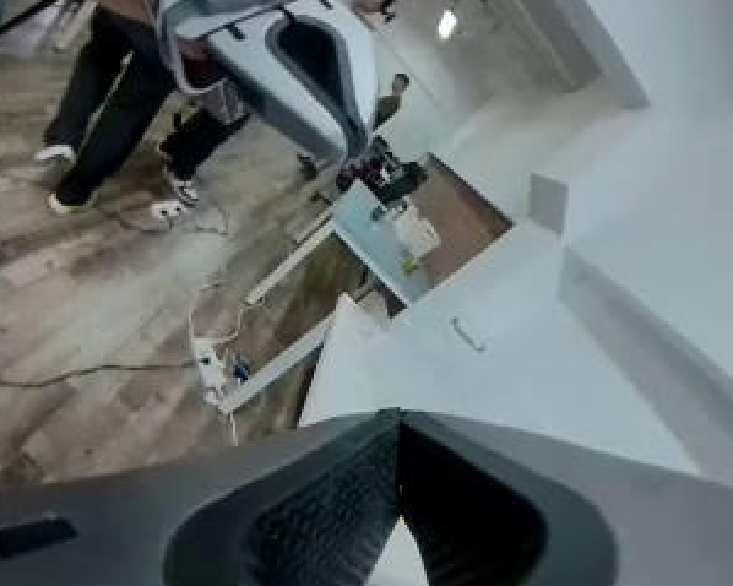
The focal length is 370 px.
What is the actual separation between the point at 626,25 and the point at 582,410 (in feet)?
4.49

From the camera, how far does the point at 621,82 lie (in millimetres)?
1138

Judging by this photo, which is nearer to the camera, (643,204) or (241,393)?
(643,204)

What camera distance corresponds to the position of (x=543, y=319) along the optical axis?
131.6cm

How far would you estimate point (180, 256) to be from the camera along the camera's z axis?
71.22 inches

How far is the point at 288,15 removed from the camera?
179 millimetres

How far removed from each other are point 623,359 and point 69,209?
213.0 cm

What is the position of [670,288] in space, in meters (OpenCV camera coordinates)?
(0.768, 0.008, 0.772)

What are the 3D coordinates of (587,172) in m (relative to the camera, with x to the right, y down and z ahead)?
(0.783, -0.414, 1.136)

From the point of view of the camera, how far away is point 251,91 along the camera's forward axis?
0.581 ft

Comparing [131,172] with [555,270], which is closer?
[555,270]

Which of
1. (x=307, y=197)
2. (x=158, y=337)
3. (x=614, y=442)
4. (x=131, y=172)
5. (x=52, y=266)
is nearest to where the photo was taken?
(x=614, y=442)

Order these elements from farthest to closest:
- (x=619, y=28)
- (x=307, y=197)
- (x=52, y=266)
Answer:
1. (x=307, y=197)
2. (x=52, y=266)
3. (x=619, y=28)

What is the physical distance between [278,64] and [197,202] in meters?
2.31

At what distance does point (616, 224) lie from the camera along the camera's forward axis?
1110 mm

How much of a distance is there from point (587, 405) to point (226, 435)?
1.29 metres

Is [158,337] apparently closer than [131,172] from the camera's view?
Yes

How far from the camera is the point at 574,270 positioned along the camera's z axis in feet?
4.19

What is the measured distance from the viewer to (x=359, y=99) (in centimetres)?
18.7

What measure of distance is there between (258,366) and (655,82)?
6.981 feet

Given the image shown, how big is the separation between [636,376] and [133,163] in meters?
2.50

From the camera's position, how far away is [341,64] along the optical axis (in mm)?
188

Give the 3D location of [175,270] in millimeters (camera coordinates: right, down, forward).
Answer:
(-929, -91, 1713)
